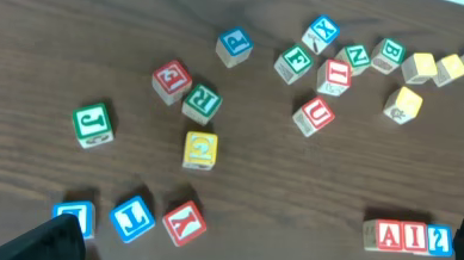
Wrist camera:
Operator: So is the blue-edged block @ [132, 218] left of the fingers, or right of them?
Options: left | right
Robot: left
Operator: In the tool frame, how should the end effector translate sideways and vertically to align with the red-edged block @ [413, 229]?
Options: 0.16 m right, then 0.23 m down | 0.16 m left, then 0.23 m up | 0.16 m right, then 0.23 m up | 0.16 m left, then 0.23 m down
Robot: 0.16 m right, then 0.23 m down
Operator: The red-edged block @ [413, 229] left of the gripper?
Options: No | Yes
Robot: No
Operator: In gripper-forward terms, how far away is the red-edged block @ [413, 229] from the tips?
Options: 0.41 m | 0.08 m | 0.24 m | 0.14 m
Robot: 0.24 m
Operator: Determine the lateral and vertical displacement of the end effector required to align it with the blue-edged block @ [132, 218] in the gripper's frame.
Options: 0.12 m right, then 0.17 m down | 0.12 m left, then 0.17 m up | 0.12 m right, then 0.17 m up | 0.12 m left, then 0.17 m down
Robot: 0.12 m left, then 0.17 m down
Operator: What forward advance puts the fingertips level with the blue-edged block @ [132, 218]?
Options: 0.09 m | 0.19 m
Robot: 0.19 m
